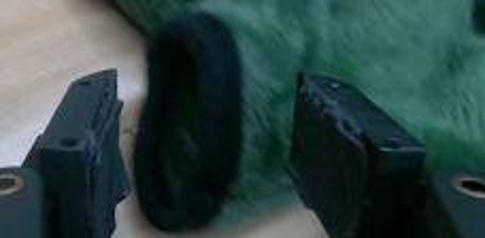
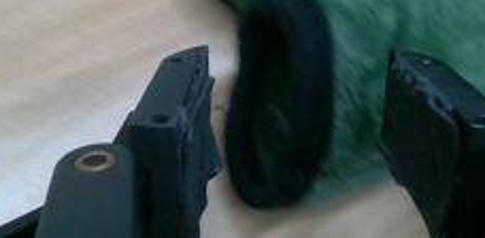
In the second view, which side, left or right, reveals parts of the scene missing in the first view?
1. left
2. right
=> 1
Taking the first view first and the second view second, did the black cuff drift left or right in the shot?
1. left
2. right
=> 2
